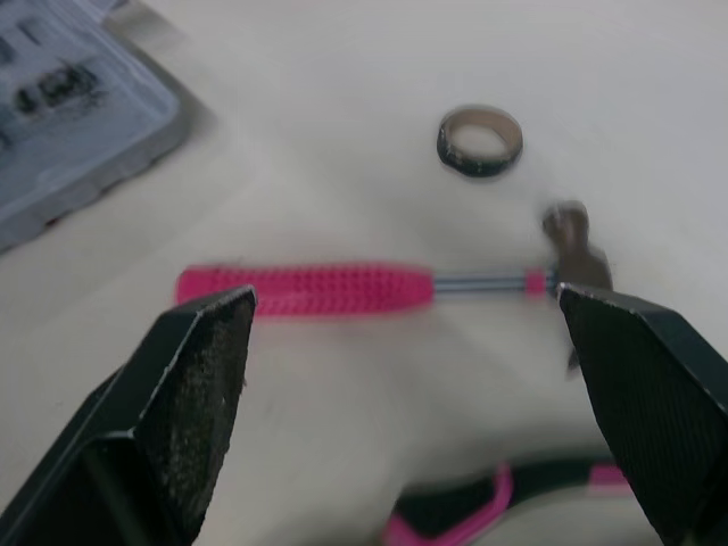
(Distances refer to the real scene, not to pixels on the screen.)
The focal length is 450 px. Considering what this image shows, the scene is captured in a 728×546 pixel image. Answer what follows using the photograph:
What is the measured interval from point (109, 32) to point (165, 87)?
5.8cm

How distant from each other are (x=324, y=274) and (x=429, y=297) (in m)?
0.041

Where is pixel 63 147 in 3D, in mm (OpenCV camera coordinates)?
(-135, -56, 200)

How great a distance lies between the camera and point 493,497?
0.139 metres

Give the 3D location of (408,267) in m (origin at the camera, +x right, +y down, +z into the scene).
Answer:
(0.019, -0.002, 0.190)

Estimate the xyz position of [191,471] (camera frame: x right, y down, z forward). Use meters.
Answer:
(-0.025, 0.029, 0.065)

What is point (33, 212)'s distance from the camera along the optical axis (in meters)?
0.179

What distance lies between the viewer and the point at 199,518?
68mm

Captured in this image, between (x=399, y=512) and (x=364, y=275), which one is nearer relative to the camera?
(x=399, y=512)

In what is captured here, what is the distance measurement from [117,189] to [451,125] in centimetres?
16.2

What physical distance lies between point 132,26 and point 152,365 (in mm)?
250

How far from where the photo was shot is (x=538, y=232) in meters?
0.202

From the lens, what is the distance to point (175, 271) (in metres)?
0.183

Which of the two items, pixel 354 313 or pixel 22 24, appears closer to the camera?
pixel 354 313

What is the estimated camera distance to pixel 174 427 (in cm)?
6.1

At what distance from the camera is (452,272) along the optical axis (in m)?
0.190

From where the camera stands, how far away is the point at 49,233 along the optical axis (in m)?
0.187

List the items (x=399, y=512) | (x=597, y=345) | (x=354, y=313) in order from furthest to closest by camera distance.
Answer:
(x=354, y=313) > (x=399, y=512) > (x=597, y=345)

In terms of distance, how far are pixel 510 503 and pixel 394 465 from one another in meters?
0.038

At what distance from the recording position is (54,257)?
0.182 m

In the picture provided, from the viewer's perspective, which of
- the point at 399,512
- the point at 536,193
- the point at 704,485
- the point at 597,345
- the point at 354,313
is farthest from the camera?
the point at 536,193

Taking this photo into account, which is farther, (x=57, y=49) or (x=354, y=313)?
(x=57, y=49)

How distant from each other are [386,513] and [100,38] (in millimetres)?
261
